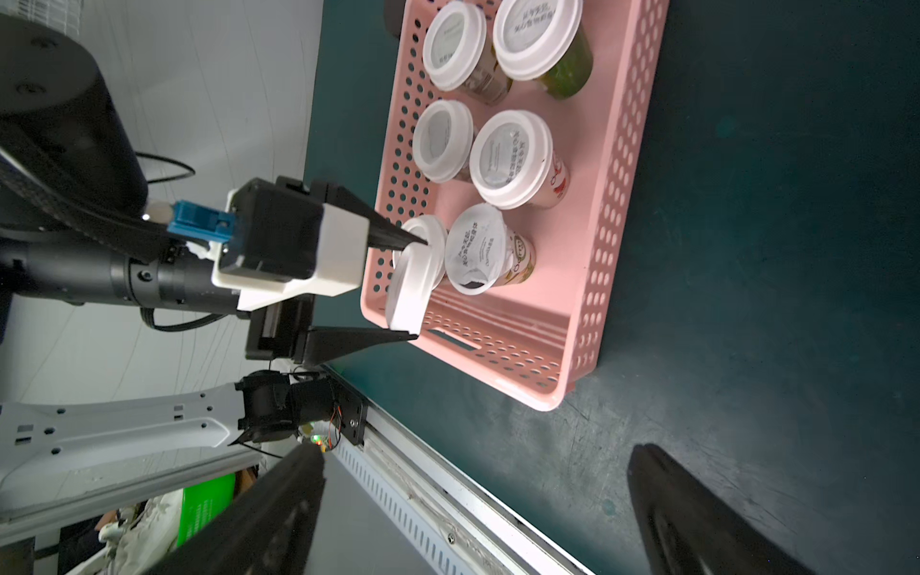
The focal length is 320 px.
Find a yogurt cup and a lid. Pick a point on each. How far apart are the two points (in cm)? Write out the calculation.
Yogurt cup: at (519, 172), depth ~ 24.6 cm
Lid: at (534, 28), depth ~ 25.7 cm
Offset across the image ~ 11.1 cm
Depth offset = 25.7 - 24.6 = 1.1 cm
Distance = sqrt(offset across the image**2 + depth offset**2) = sqrt(11.1**2 + 1.1**2) = 11.2 cm
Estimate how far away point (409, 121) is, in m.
0.362
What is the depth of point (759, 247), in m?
0.213
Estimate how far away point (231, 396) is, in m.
0.423
